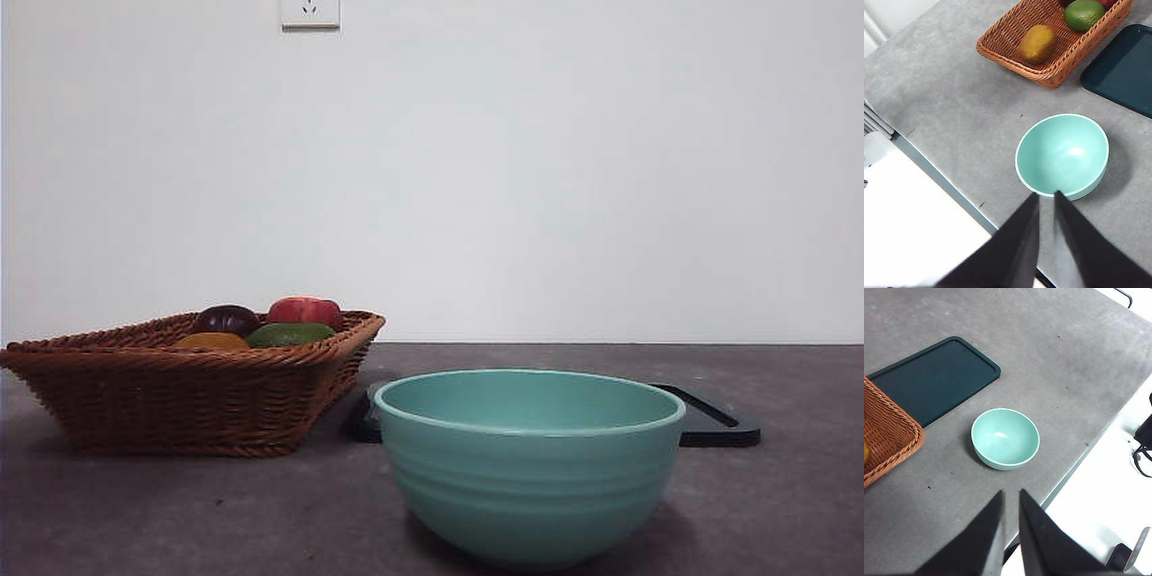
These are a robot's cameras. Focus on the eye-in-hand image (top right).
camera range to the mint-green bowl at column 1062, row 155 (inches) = 16.9
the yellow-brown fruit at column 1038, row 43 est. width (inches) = 2.1
